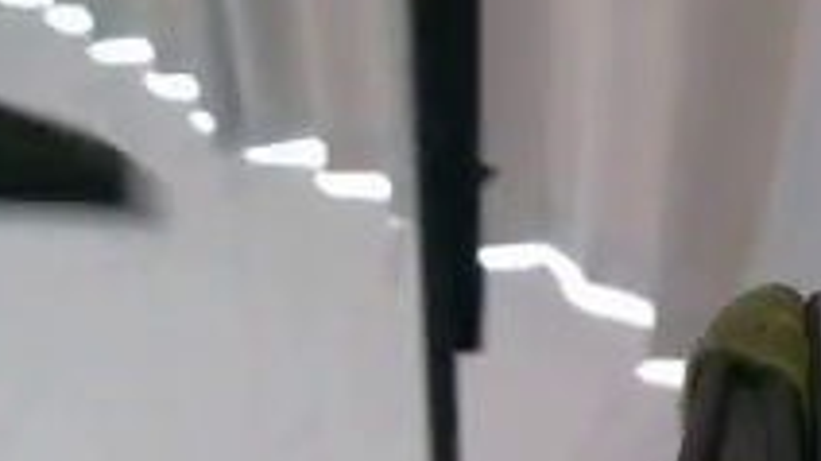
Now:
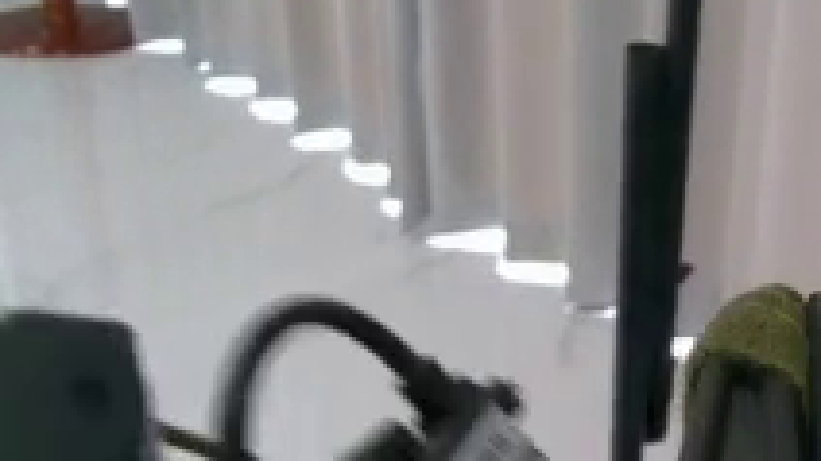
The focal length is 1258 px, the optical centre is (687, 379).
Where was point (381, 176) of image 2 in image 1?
[188, 88]
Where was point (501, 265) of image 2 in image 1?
[320, 178]
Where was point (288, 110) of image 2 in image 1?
[82, 20]
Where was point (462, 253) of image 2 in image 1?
[279, 168]
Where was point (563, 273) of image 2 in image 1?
[384, 184]
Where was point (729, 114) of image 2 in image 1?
[548, 10]
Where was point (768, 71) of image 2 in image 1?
out of view
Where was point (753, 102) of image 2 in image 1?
out of view
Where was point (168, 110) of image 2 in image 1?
out of view
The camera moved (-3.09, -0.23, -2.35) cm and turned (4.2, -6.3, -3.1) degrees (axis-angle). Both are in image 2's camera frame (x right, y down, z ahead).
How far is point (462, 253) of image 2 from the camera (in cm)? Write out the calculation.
Same point in image 1: (279, 168)
Lens distortion: small
With the camera's turn undone = (279, 168) rotated by (-4.2, 6.3, 3.1) degrees = (439, 249)
Shift in x = 439 − 462 = -23 px
Pixels from centre = 439 − 687 = -248 px
Depth = (focal length × move right − pixels from centre × move ahead) ÷ shift = (1258 × (-3.09) − (-248) × (-2.35)) ÷ (-23) = (-3887.22 − 582.8) ÷ (-23) = -4470.02 ÷ (-23) = 194.3 cm
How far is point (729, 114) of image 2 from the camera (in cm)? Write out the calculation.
Same point in image 1: (548, 10)
Lens distortion: small
With the camera's turn undone = (548, 10) rotated by (-4.2, 6.3, 3.1) degrees = (705, 107)
Shift in x = 705 − 729 = -24 px
Pixels from centre = 705 − 687 = 18 px
Depth = (focal length × move right − pixels from centre × move ahead) ÷ shift = (1258 × (-3.09) − 18 × (-2.35)) ÷ (-24) = (-3887.22 − (-42.3)) ÷ (-24) = -3844.92 ÷ (-24) = 160.2 cm
